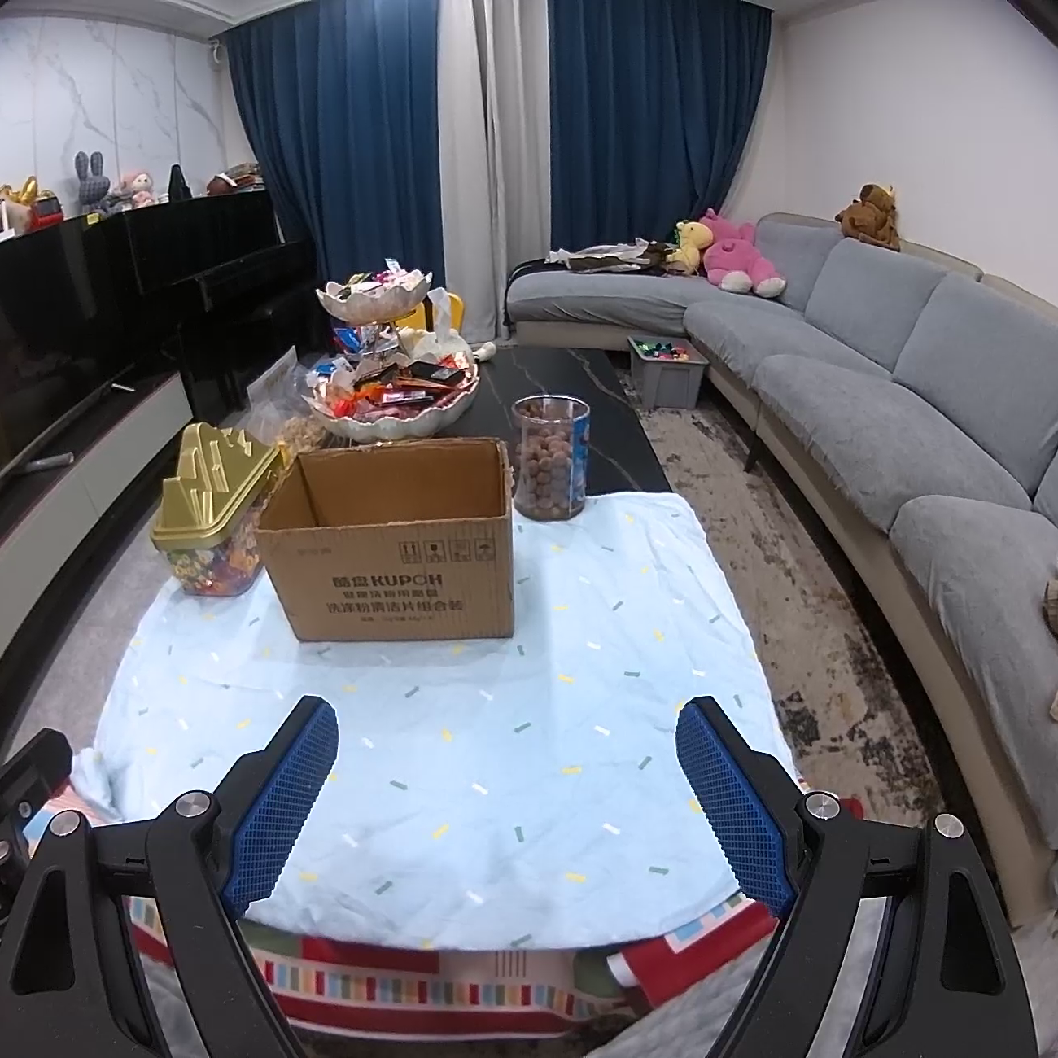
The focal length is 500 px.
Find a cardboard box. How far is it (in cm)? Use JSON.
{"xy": [388, 541], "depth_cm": 41.5}
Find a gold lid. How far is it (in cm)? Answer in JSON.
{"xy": [221, 465], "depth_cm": 53.7}
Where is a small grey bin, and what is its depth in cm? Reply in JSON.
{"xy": [664, 383], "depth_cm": 177.3}
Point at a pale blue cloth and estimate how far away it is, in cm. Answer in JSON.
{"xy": [506, 795], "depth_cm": 37.7}
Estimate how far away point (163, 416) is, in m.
1.453
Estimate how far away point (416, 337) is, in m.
1.072
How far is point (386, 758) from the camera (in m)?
0.405
